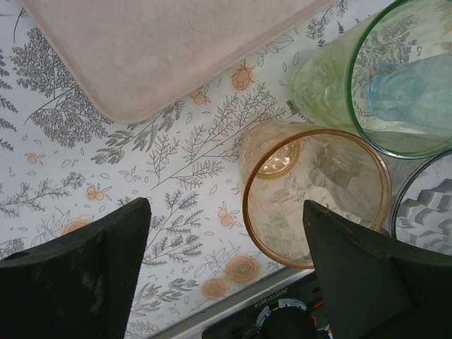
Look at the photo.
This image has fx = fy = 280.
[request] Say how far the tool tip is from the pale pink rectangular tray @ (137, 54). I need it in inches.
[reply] 7.0 in.
